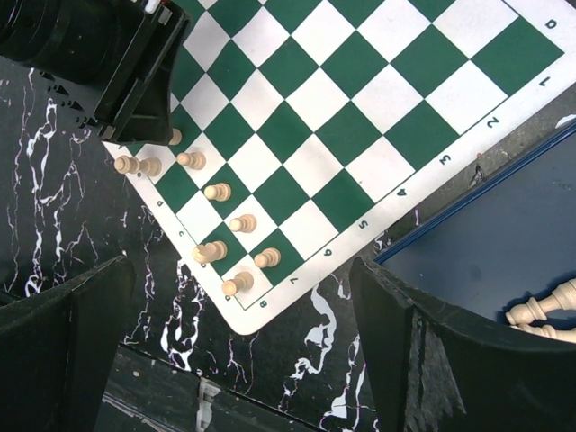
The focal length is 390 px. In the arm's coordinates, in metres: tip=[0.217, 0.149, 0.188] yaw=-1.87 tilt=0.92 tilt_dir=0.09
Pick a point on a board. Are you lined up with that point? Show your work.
Board: at (345, 99)
Where the gripper would land if it went straight down: (344, 232)
Gap right in the picture ~ 0.001 m
Gap up in the picture ~ 0.102 m
Picture right, in the arm's axes = (cos(yaw), sin(yaw)) = (cos(-1.87), sin(-1.87)) = (-0.295, -0.956)
Picture up, in the arm's axes = (-sin(yaw), cos(yaw)) = (0.956, -0.295)
Move = gap right * picture right + gap up * picture up = 0.001 * (-0.295, -0.956) + 0.102 * (0.956, -0.295) = (0.097, -0.031) m
Target = tip + move = (0.217, 0.149) + (0.097, -0.031) = (0.314, 0.118) m
Distance to move = sqrt(0.097**2 + (-0.031)**2) = 0.102 m
Lined up (within 0.02 m)? 0.102 >= 0.02, so no
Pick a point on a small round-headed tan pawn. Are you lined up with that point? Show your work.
Small round-headed tan pawn: at (241, 283)
Where the gripper would land if it went straight down: (344, 232)
Gap right in the picture ~ -0.084 m
Gap up in the picture ~ -0.045 m
Picture right, in the arm's axes = (cos(yaw), sin(yaw)) = (cos(-1.87), sin(-1.87)) = (-0.295, -0.956)
Picture up, in the arm's axes = (-sin(yaw), cos(yaw)) = (0.956, -0.295)
Move = gap right * picture right + gap up * picture up = -0.084 * (-0.295, -0.956) + (-0.045) * (0.956, -0.295) = (-0.018, 0.094) m
Target = tip + move = (0.217, 0.149) + (-0.018, 0.094) = (0.199, 0.243) m
Distance to move = sqrt((-0.018)**2 + 0.094**2) = 0.096 m
Lined up (within 0.02 m)? 0.096 >= 0.02, so no
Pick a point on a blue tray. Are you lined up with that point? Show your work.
Blue tray: at (544, 227)
Where the gripper would land if it went straight down: (344, 232)
Gap right in the picture ~ 0.131 m
Gap up in the picture ~ 0.007 m
Picture right, in the arm's axes = (cos(yaw), sin(yaw)) = (cos(-1.87), sin(-1.87)) = (-0.295, -0.956)
Picture up, in the arm's axes = (-sin(yaw), cos(yaw)) = (0.956, -0.295)
Move = gap right * picture right + gap up * picture up = 0.131 * (-0.295, -0.956) + 0.007 * (0.956, -0.295) = (-0.032, -0.127) m
Target = tip + move = (0.217, 0.149) + (-0.032, -0.127) = (0.185, 0.022) m
Distance to move = sqrt((-0.032)**2 + (-0.127)**2) = 0.131 m
Lined up (within 0.02 m)? 0.131 >= 0.02, so no
